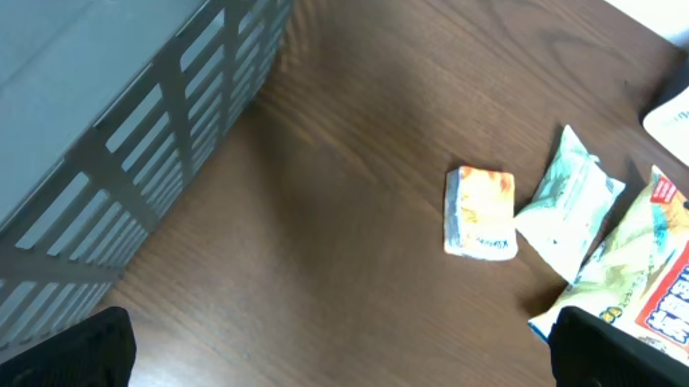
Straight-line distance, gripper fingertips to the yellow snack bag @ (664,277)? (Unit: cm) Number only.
36.5

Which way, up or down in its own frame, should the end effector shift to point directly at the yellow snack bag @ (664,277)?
down

